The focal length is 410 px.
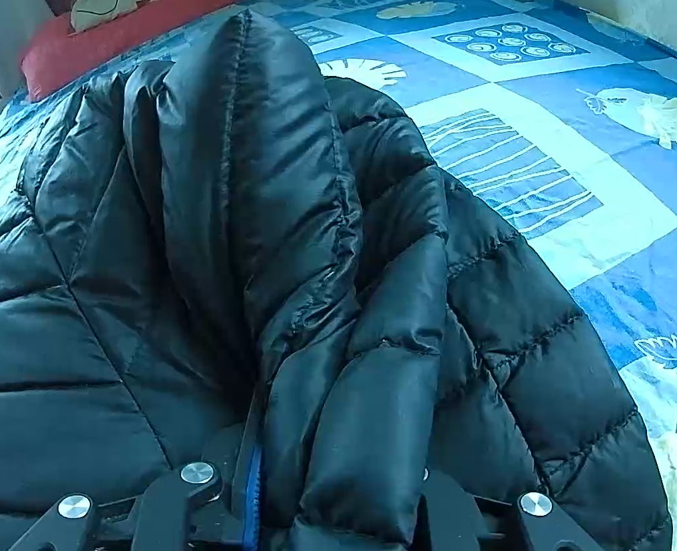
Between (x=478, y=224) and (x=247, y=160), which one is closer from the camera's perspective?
(x=247, y=160)

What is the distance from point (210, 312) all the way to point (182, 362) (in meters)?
0.031

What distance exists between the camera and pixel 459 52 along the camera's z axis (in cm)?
41.8

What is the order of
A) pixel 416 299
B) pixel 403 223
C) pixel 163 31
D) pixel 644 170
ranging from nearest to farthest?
pixel 416 299 → pixel 403 223 → pixel 644 170 → pixel 163 31

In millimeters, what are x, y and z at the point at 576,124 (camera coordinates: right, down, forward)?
(201, -128, 282)

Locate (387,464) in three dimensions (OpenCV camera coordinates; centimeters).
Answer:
(0.9, 3.4, 6.8)

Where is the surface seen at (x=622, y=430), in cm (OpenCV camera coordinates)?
(8.8, 4.6, 9.5)

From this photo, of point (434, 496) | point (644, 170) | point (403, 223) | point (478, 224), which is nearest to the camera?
point (434, 496)

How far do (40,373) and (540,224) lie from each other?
0.880 feet

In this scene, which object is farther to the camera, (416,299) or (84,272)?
(84,272)

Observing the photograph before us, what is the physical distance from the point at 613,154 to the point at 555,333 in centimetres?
22.4

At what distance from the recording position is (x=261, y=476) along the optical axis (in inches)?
3.08

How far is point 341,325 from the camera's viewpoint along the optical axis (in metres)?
0.097

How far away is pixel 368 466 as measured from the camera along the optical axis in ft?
0.225

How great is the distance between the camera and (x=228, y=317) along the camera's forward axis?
121 millimetres

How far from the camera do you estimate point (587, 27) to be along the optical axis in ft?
1.442

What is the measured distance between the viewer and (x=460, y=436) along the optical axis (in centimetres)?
10.8

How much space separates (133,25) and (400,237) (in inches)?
53.54

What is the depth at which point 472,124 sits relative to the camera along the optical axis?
0.990 feet

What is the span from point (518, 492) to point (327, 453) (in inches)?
2.54

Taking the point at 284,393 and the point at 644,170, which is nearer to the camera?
the point at 284,393

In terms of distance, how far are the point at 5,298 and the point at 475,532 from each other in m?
0.205

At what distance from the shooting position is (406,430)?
0.240ft
